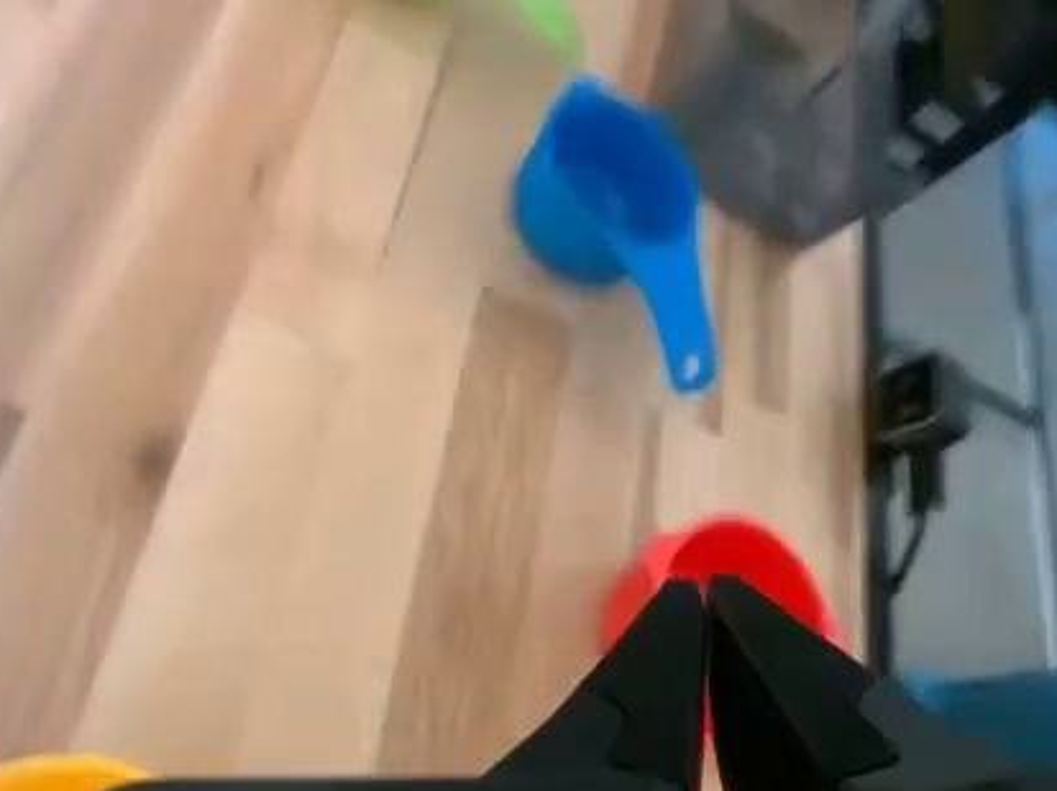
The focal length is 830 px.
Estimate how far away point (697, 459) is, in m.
0.399
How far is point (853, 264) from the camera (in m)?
0.517
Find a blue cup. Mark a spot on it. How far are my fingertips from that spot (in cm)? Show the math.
Where the fingertips would meet: at (701, 615), depth ≈ 11.0 cm
Blue cup: at (584, 216), depth ≈ 34.5 cm
Ahead = object depth - fingertip depth = 34.5 - 11.0 = 23.5 cm
Right of the fingertips ≈ -2.7 cm
Down from the fingertips ≈ -12.5 cm
Straight-line distance = √(ahead² + right² + down²) = √(23.5² + (-2.7)² + (-12.5)²) = 26.8 cm
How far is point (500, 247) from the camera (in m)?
0.376
